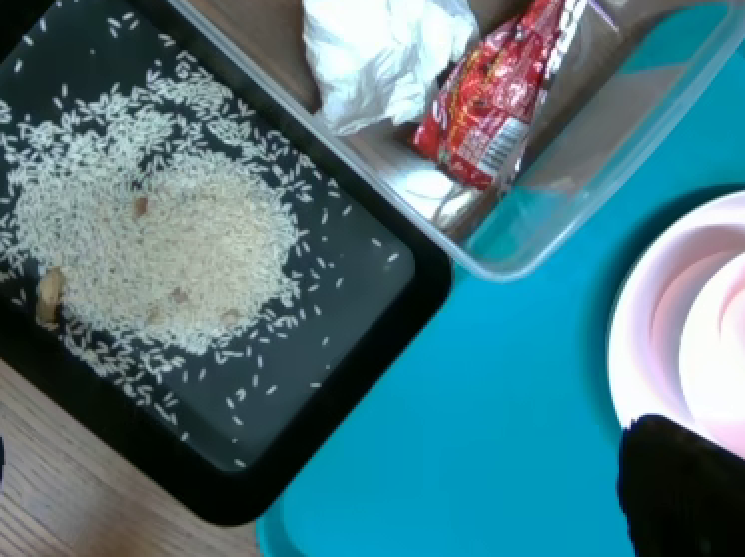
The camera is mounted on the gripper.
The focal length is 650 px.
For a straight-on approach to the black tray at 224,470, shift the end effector 51mm to the left and 220mm down.
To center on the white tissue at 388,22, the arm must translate right.
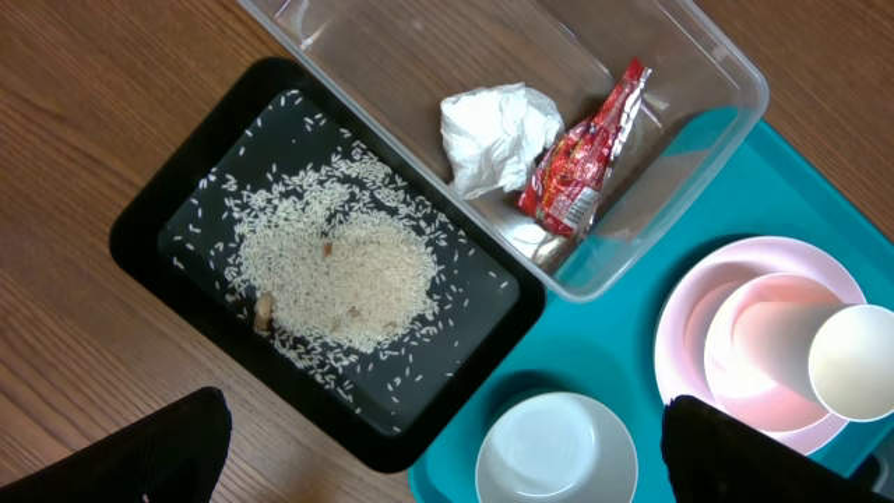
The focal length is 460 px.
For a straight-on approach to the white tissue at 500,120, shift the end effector 35mm to the right and 17mm up.
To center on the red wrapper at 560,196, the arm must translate right.
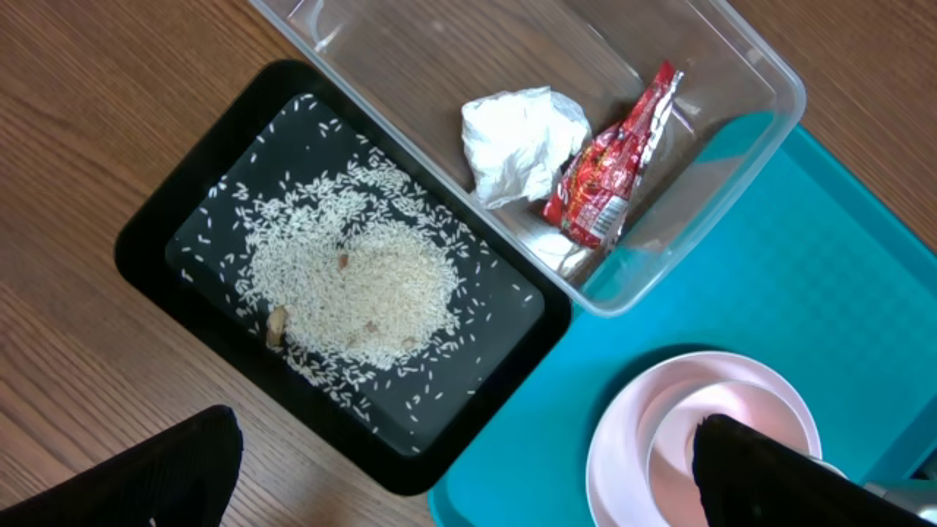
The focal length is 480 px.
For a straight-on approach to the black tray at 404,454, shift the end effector 51mm to the left and 220mm down.
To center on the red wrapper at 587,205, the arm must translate right.
